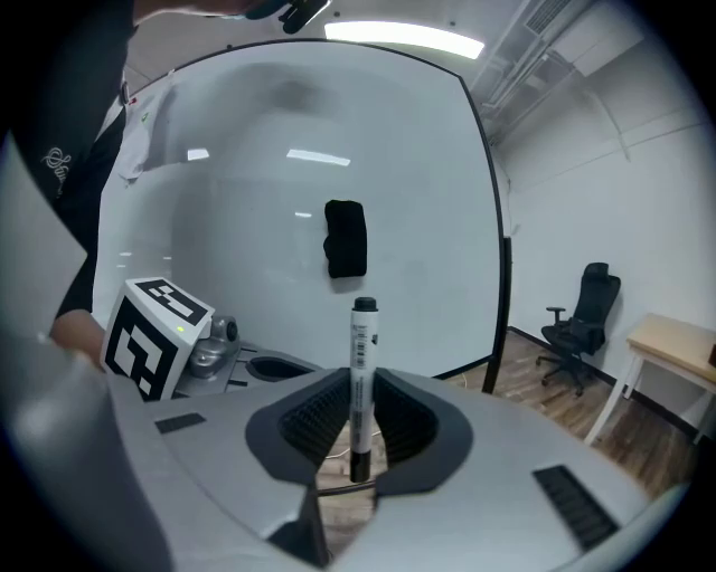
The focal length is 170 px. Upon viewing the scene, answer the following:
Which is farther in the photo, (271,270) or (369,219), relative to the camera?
(369,219)

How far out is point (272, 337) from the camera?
0.249m

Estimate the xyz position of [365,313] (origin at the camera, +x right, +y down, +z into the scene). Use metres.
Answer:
(0.002, 0.017, 0.102)

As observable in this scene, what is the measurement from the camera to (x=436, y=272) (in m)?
0.306

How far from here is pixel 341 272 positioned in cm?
23.6

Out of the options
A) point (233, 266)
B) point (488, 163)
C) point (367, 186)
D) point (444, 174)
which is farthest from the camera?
point (488, 163)

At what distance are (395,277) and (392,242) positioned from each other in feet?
0.196

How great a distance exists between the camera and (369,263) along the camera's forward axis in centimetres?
27.4

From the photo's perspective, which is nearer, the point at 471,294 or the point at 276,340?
the point at 276,340

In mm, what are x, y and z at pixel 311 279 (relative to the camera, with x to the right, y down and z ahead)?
(-79, -8, 255)

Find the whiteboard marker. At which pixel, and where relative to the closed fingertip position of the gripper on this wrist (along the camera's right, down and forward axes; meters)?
(361, 368), offset (0.007, 0.000, -0.006)

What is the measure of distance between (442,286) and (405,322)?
102mm

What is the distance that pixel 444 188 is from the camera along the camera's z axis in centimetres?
29.4

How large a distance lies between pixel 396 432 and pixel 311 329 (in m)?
0.213

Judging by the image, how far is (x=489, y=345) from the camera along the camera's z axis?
37.2cm

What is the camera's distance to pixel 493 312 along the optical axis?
1.188 feet

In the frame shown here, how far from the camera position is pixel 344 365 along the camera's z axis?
0.281 metres

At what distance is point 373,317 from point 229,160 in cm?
33.8
